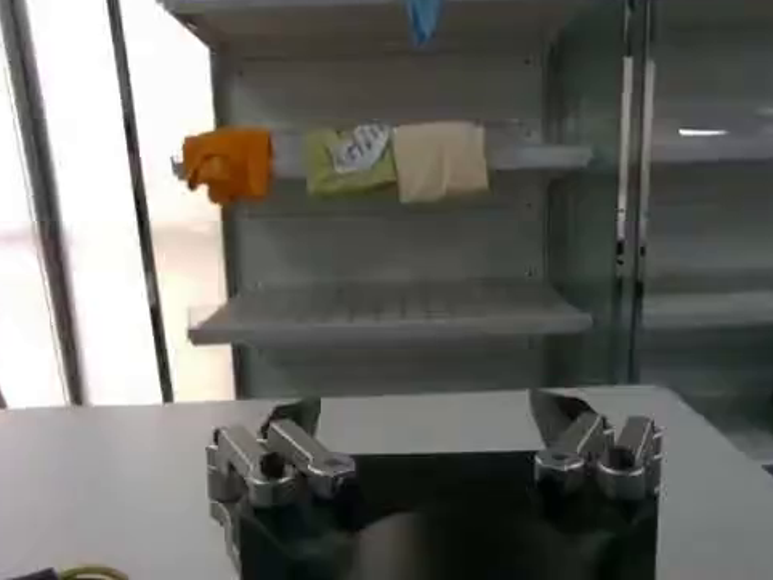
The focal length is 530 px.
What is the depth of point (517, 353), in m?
1.56
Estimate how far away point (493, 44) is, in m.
1.42
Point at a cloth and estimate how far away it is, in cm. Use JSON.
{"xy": [437, 149], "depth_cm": 110.9}
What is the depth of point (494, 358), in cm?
156.6
